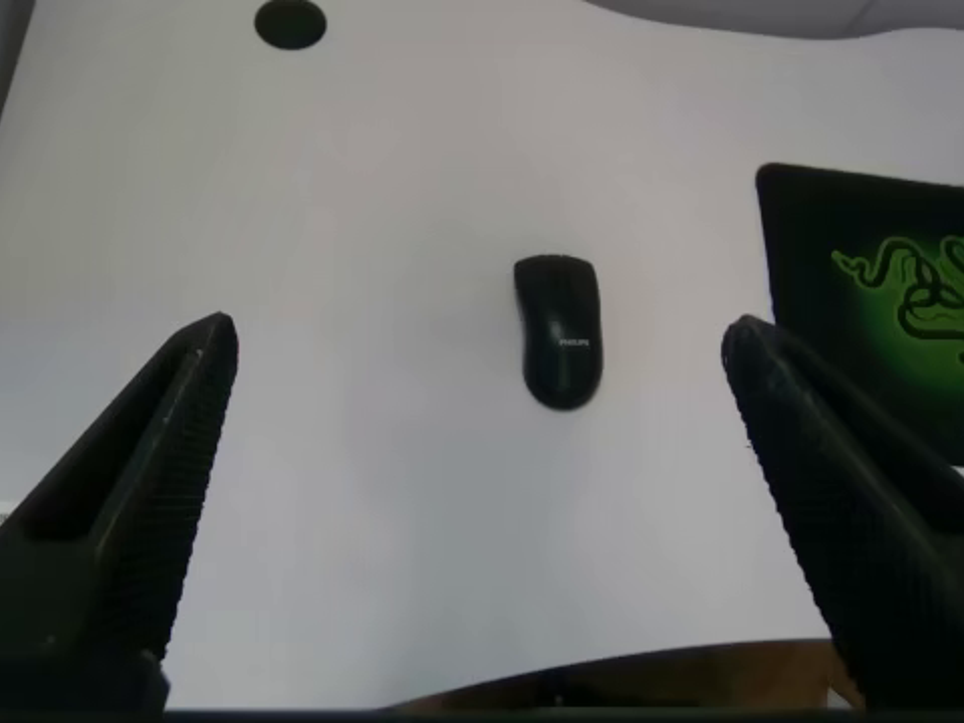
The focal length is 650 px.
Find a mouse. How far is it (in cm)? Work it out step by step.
Location: (555, 280)
Edge pixels: (554, 256), (568, 408)
Apparent size = √((568 - 554)² + (408 - 256)²) = 153 px
Real size ≈ 10.7 cm
Distance from the camera = focal length · real size / apparent size = 650 · 10.7 / 153 = 45.5 cm
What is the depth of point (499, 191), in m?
0.505
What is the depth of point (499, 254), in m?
0.485
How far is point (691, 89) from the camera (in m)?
0.565
